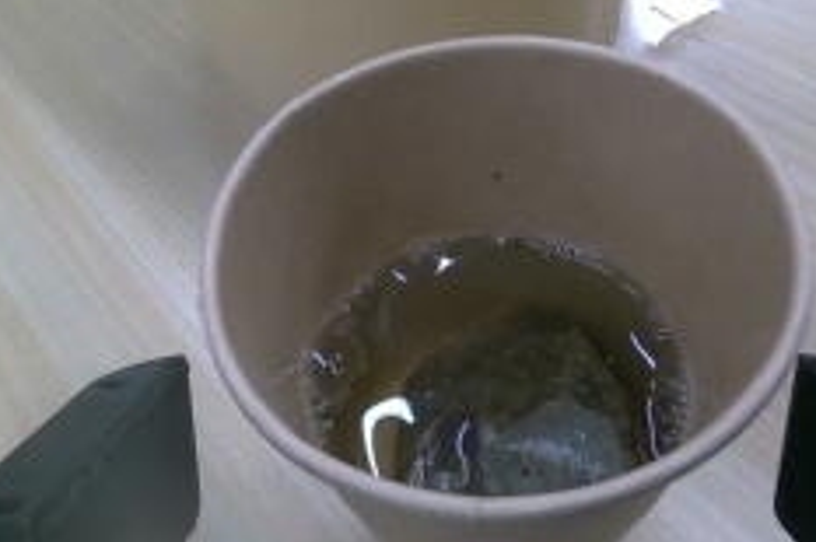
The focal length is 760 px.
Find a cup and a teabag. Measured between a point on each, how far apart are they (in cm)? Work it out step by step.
Cup: at (485, 134), depth ≈ 12.3 cm
Teabag: at (520, 428), depth ≈ 12.2 cm
Offset in the image plane ≈ 4.8 cm
Depth offset = 12.3 - 12.2 = 0.1 cm
Straight-line distance = √(offset in the image plane² + depth offset²) = √(4.8² + 0.1²) = 4.8 cm
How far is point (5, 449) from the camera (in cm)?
17.6
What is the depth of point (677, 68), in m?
0.225
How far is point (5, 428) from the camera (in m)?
0.179
